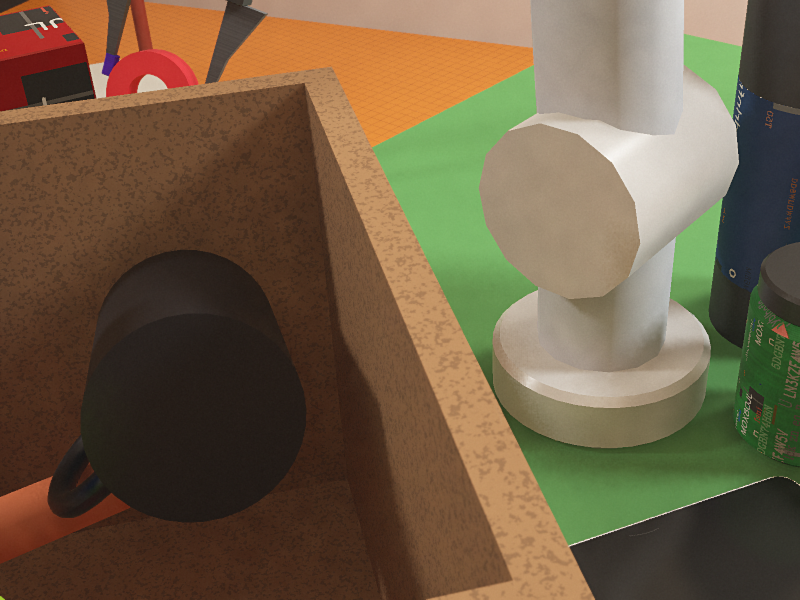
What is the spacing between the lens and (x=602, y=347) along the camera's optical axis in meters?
0.560

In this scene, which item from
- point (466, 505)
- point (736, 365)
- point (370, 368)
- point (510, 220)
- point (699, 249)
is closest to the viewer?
point (466, 505)

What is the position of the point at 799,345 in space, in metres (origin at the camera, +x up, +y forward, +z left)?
(-0.021, 0.507, -0.188)

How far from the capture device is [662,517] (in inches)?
20.30

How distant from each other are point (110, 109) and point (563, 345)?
267mm

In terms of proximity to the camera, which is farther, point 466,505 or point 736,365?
point 736,365

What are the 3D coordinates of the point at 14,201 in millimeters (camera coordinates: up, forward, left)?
(40, 437, 156)

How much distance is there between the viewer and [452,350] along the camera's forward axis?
0.280 metres

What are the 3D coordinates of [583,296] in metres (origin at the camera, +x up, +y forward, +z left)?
(0.002, 0.525, -0.089)

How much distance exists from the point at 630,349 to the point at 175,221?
0.810ft

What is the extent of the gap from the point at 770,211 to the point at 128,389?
0.374 m

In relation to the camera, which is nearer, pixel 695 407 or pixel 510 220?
pixel 510 220

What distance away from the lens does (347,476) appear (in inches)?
21.80

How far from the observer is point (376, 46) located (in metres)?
3.478

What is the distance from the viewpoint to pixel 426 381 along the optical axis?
274 mm

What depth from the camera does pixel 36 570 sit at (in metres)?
0.516

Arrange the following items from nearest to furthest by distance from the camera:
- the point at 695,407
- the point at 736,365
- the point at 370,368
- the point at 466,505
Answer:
1. the point at 466,505
2. the point at 370,368
3. the point at 695,407
4. the point at 736,365

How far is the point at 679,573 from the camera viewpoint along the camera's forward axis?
1.596 feet

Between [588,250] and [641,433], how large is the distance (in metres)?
0.113

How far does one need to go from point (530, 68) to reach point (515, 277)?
368mm

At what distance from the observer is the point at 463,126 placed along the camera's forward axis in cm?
91.7

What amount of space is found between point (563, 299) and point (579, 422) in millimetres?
65
